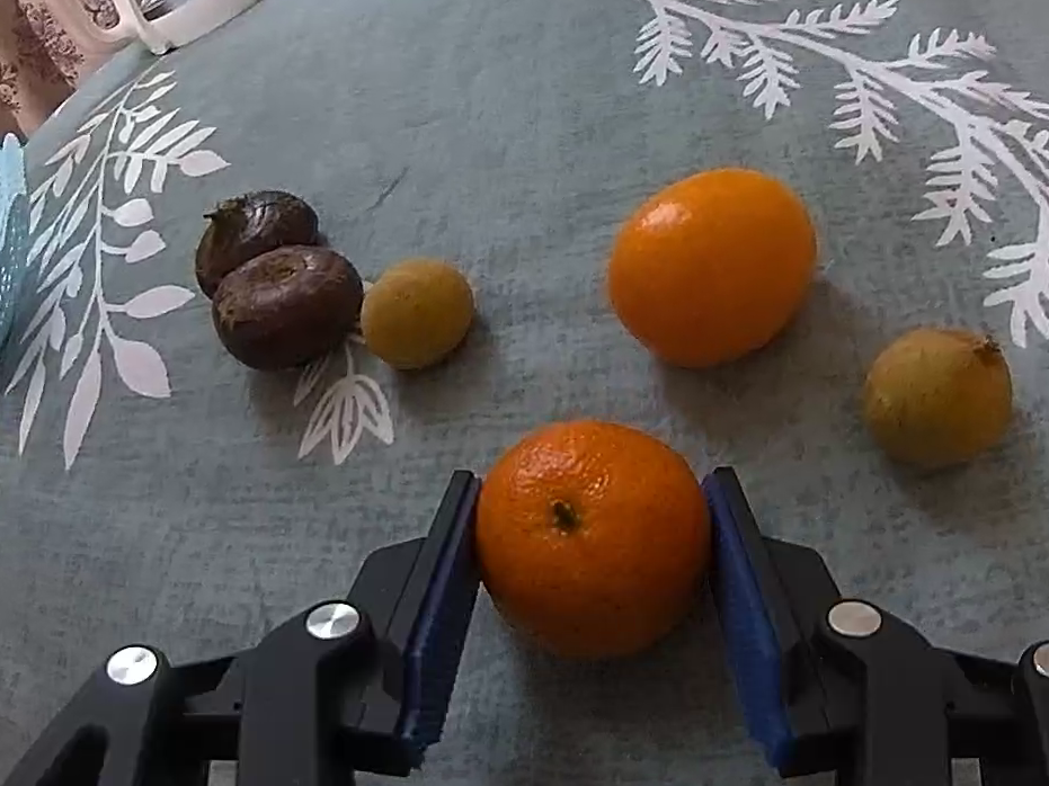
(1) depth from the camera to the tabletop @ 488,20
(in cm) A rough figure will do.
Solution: 27 cm.
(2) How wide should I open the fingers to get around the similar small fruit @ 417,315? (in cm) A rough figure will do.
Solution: 3 cm.
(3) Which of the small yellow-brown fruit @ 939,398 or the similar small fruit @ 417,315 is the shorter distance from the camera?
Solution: The small yellow-brown fruit.
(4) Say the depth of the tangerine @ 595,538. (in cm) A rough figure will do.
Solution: 10 cm.
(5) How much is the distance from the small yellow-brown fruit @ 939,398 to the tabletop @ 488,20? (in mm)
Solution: 240 mm.
